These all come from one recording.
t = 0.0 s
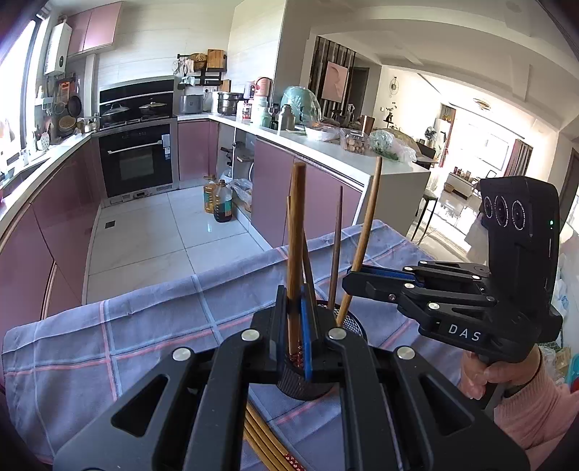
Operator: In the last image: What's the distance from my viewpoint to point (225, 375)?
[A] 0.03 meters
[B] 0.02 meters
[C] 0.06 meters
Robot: [C]
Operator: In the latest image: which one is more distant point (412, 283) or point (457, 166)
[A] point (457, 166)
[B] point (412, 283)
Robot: [A]
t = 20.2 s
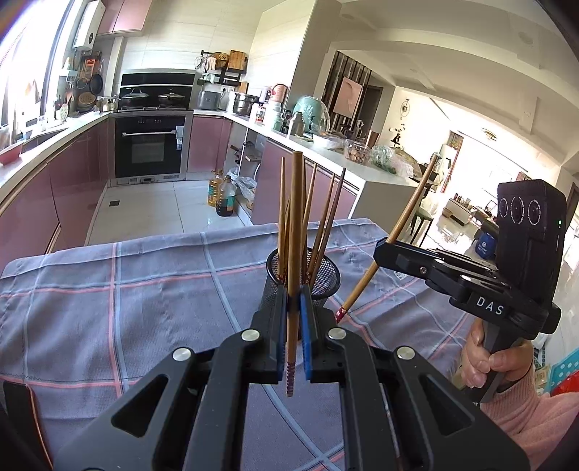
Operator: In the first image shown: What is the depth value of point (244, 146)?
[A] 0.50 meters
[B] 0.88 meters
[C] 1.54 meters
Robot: [C]
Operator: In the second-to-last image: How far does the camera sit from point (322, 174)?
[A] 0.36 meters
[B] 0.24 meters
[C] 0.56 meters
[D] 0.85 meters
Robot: [D]
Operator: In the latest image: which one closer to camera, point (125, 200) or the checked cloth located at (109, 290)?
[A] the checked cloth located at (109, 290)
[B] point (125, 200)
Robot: [A]
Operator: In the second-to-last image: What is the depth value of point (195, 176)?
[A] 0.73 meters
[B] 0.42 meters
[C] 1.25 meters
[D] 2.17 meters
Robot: [D]
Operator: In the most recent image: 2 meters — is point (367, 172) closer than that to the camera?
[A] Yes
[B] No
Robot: [A]
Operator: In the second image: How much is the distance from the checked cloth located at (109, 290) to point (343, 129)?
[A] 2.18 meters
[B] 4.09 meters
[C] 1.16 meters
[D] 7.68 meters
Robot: [B]
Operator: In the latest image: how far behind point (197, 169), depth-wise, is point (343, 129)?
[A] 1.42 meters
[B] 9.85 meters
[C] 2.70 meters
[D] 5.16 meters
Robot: [A]
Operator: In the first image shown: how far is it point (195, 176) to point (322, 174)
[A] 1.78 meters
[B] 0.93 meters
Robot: [A]
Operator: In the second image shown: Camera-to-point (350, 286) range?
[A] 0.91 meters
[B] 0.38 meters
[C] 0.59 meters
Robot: [B]
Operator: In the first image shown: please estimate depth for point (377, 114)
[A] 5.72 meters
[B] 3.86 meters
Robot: [B]
